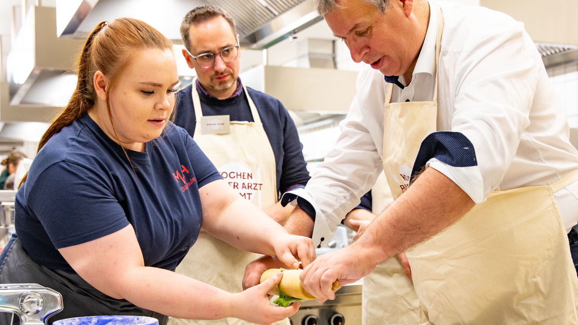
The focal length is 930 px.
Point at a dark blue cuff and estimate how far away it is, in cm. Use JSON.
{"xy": [445, 151], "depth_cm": 184.8}
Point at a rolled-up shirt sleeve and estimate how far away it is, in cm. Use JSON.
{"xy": [485, 112], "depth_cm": 184.6}
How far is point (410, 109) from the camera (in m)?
2.115
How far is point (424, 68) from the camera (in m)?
2.052
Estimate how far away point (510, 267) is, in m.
1.985
